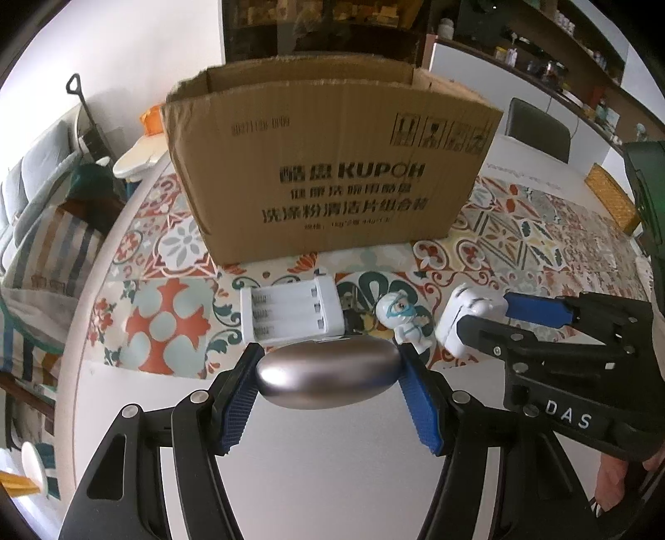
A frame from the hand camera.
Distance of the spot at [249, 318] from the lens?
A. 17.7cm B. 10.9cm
A

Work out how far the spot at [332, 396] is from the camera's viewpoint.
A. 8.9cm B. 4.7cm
A

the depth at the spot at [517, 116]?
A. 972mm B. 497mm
B

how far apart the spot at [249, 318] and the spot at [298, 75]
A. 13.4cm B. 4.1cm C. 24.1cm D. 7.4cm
C

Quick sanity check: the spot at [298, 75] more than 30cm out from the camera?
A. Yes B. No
B

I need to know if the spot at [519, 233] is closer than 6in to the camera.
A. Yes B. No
B

